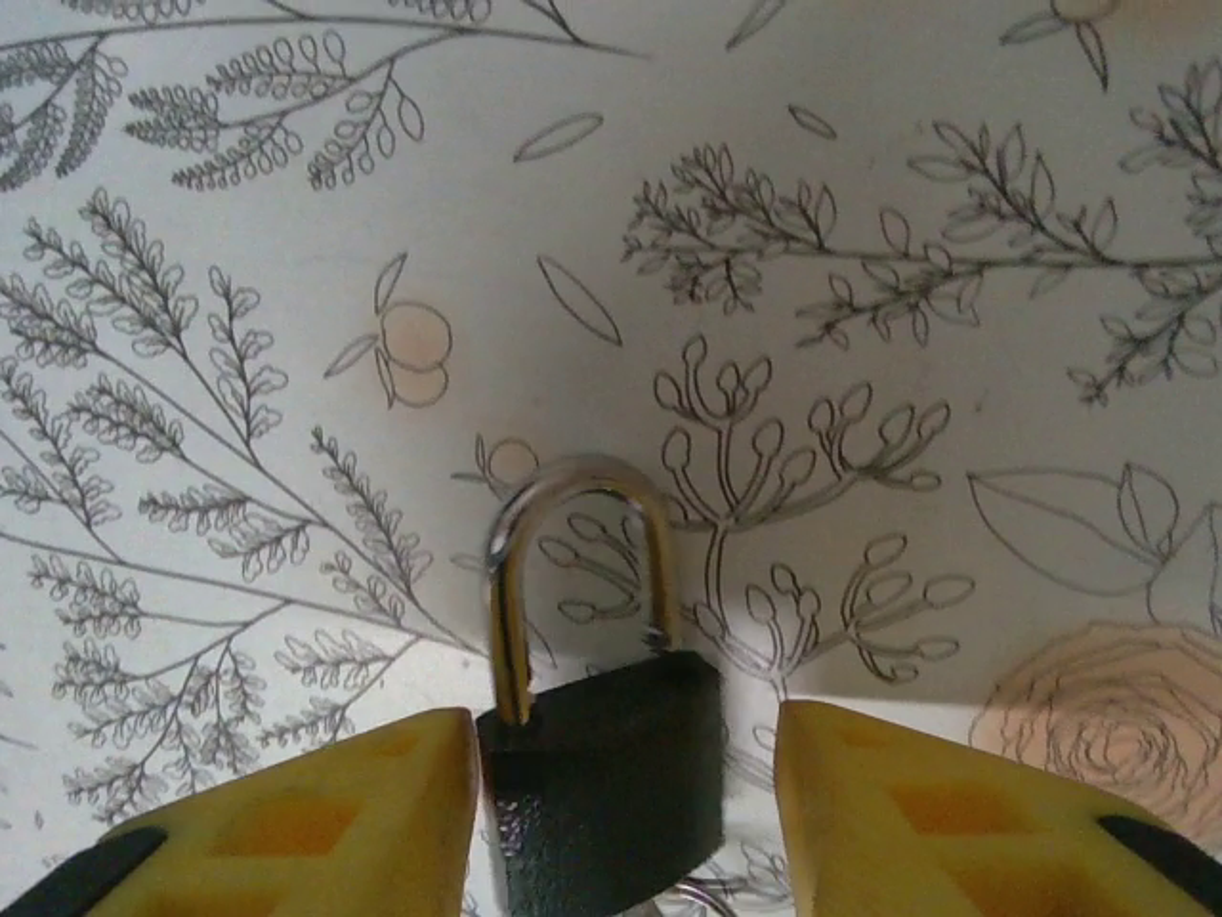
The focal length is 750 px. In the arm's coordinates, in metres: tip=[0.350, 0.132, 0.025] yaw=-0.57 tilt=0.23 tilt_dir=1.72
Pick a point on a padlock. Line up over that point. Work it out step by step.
Padlock: pixel (602, 765)
Going straight down, the gripper lands at: (626, 742)
Error right in the picture: about -0.002 m
Error up in the picture: about -0.001 m
Picture right, in the arm's axes = (cos(yaw), sin(yaw)) = (cos(-0.57), sin(-0.57)) = (0.842, -0.540)
Picture up, in the arm's axes = (-sin(yaw), cos(yaw)) = (0.540, 0.842)
Move = error right * picture right + error up * picture up = -0.002 * (0.842, -0.540) + (-0.001) * (0.540, 0.842) = (-0.002, 0.000) m
Goal = tip + move = (0.350, 0.132) + (-0.002, 0.000) = (0.348, 0.132) m
Distance to move = sqrt((-0.002)^2 + 0.000^2) = 0.002 m
Lined up to begin with (within 0.02 m)? 0.002 < 0.02, so yes
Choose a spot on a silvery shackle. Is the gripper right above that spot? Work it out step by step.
Silvery shackle: pixel (573, 554)
Going straight down, the gripper lands at: (626, 742)
Error right in the picture: about -0.008 m
Error up in the picture: about 0.020 m
Picture right, in the arm's axes = (cos(yaw), sin(yaw)) = (cos(-0.57), sin(-0.57)) = (0.842, -0.540)
Picture up, in the arm's axes = (-sin(yaw), cos(yaw)) = (0.540, 0.842)
Move = error right * picture right + error up * picture up = -0.008 * (0.842, -0.540) + 0.020 * (0.540, 0.842) = (0.004, 0.021) m
Goal = tip + move = (0.350, 0.132) + (0.004, 0.021) = (0.354, 0.153) m
Distance to move = sqrt(0.004^2 + 0.021^2) = 0.021 m
Lined up (within 0.02 m)? 0.021 >= 0.02, so no
